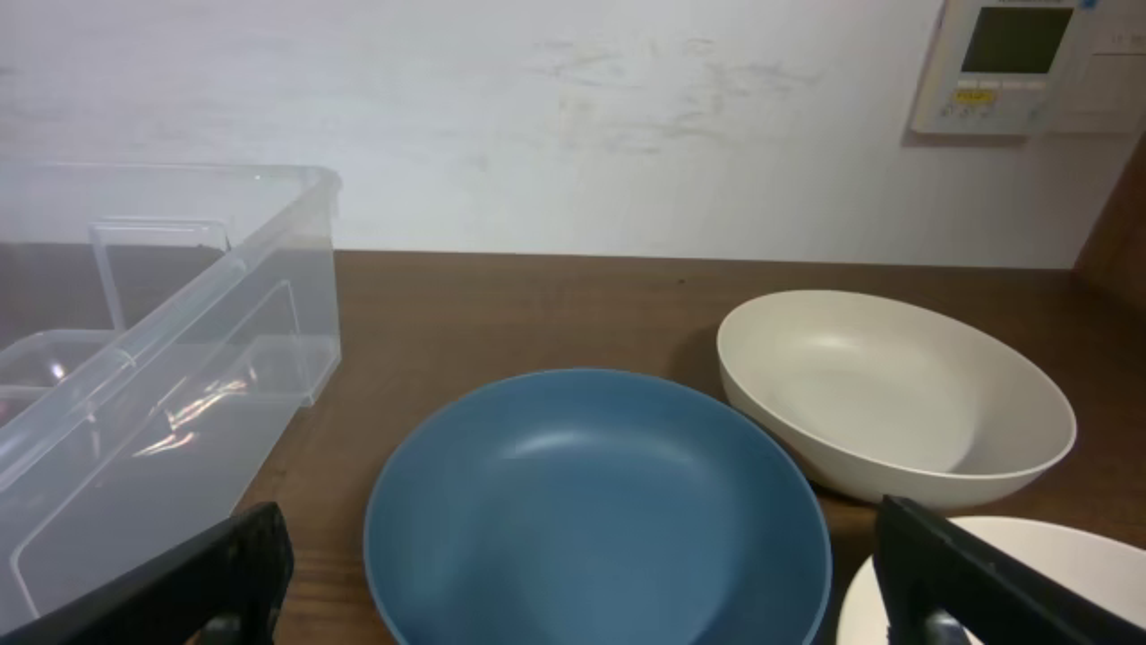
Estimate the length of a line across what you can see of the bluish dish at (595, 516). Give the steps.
Actual size ≈ 19.9 cm
Edge pixels: (369, 507), (817, 507)
Apparent size = 817 - 369 = 448 px
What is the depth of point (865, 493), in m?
0.30
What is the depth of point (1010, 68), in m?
0.53
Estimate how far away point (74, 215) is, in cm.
40.9
